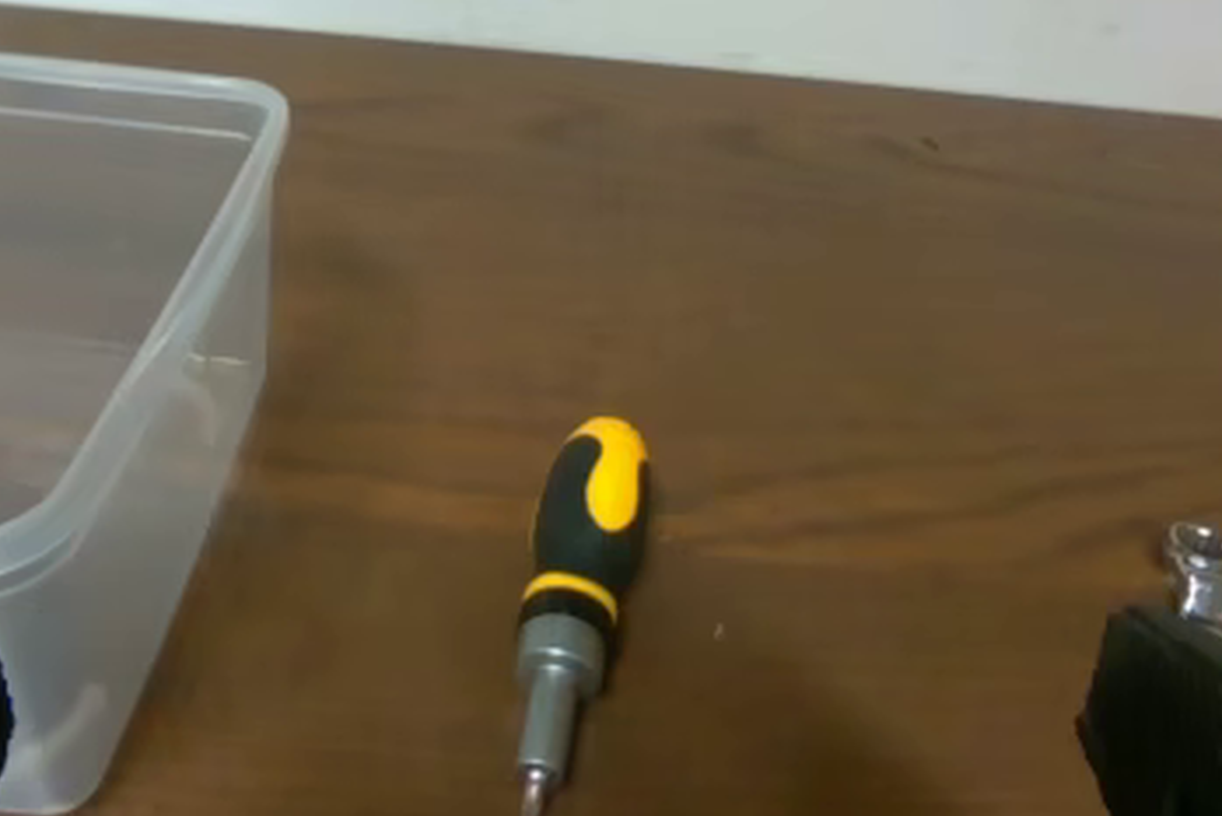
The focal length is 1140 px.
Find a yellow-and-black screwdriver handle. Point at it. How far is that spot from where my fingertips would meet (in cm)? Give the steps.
Where the fingertips would meet: pixel (533, 703), depth ≈ 9.5 cm
Yellow-and-black screwdriver handle: pixel (589, 530), depth ≈ 29.7 cm
Ahead = object depth − fingertip depth = 29.7 − 9.5 = 20.2 cm
Right of the fingertips ≈ 1.4 cm
Down from the fingertips ≈ 2.9 cm
Distance = √(ahead² + right² + down²) = √(20.2² + 1.4² + 2.9²) = 20.5 cm
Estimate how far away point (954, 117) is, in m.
0.597
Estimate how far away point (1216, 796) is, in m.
0.077
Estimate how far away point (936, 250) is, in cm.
48.4
